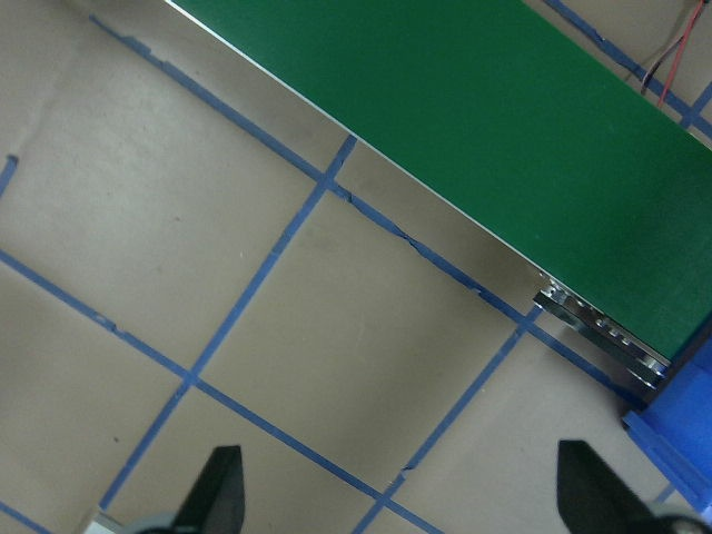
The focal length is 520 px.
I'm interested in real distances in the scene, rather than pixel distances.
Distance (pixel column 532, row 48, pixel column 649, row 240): 18 cm
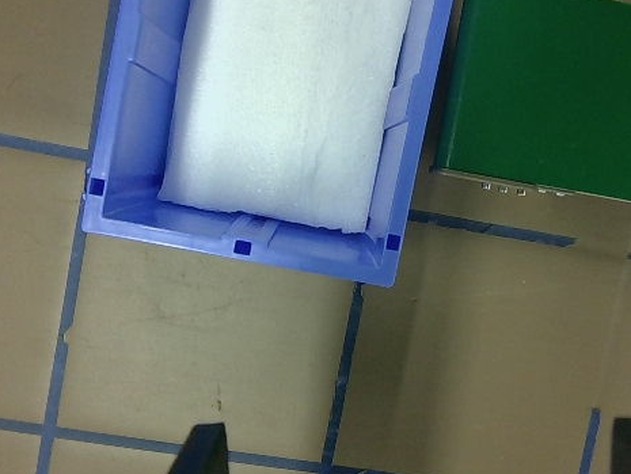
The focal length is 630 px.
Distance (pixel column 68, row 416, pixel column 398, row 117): 38 cm
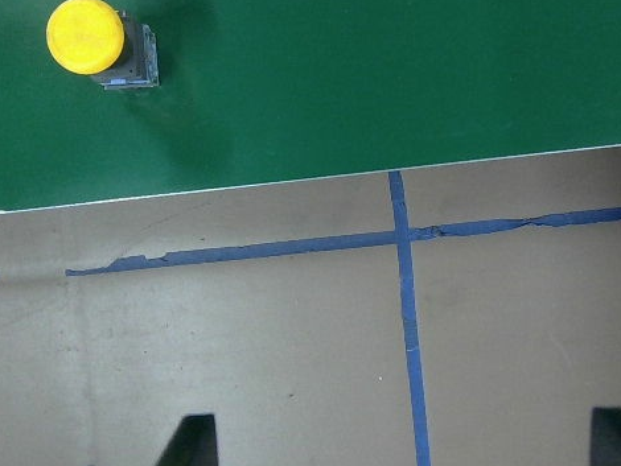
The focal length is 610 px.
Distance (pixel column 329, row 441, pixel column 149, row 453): 13 cm
